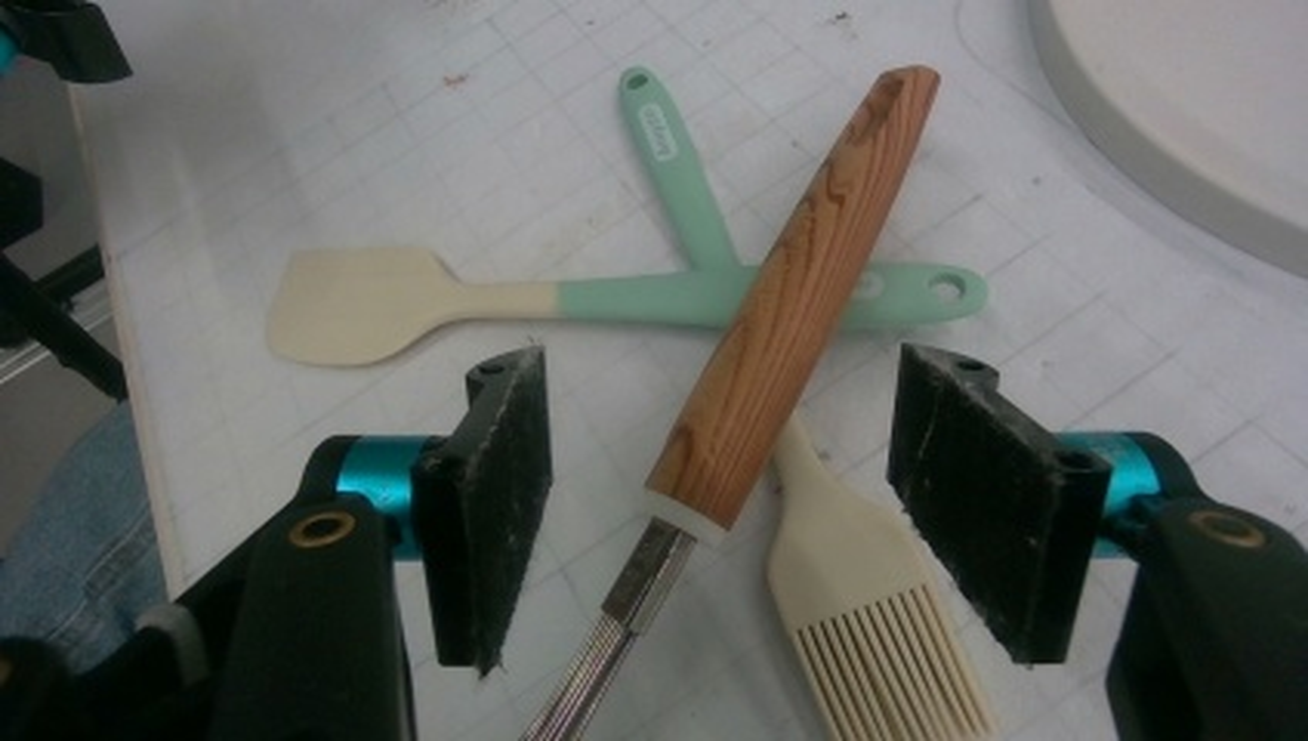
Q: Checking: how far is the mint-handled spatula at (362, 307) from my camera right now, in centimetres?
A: 20.6 cm
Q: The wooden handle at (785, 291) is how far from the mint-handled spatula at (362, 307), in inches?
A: 5.3 in
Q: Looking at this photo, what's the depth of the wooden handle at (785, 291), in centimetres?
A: 13.9 cm
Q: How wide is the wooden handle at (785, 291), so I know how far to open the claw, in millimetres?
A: 19 mm
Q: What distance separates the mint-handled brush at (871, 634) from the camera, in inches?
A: 5.2 in
